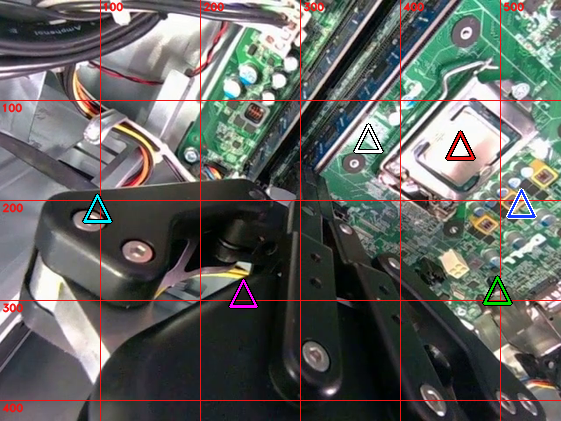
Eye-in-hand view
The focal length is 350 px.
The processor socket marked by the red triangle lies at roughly one hundred sixty-nine millimetres from the camera.
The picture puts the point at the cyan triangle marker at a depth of seventy-nine millimetres.
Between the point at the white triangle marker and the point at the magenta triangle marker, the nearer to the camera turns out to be the point at the magenta triangle marker.
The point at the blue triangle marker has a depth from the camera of one hundred eighty-four millimetres.
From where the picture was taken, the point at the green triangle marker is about two hundred fifteen millimetres away.
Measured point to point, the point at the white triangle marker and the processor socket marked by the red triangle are forty-four millimetres apart.
